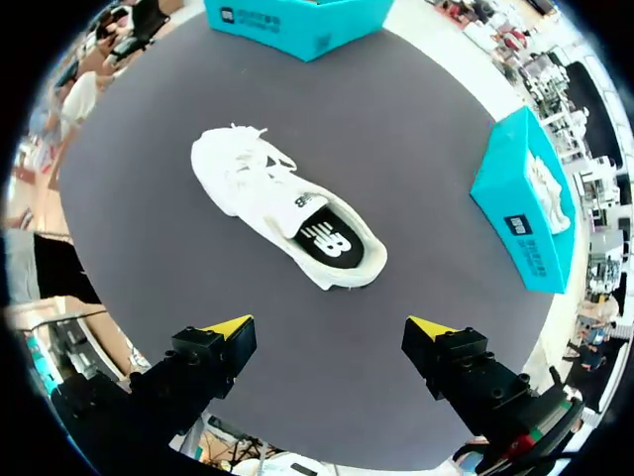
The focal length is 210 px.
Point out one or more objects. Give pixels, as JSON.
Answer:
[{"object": "dark insole", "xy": [332, 242]}, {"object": "white shoe", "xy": [287, 203]}]

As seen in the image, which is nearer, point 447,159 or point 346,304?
point 346,304

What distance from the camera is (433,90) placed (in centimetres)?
34.1

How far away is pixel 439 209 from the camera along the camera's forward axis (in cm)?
32.6

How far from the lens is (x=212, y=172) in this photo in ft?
0.69

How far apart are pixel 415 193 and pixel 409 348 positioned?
27.9 centimetres

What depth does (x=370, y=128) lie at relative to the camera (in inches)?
12.15

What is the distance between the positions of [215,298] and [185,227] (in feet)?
0.38

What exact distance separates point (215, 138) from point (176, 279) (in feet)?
0.69

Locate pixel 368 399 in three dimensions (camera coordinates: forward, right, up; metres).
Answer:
(0.295, 0.067, -0.278)

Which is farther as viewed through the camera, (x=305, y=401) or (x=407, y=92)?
(x=407, y=92)

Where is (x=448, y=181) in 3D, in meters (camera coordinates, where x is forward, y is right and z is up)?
(0.332, 0.218, 0.115)

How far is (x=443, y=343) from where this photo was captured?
0.213ft

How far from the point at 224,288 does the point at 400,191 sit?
0.998 ft

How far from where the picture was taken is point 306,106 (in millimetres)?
291

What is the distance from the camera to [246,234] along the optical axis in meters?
0.27

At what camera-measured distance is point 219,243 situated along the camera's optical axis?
0.871 feet
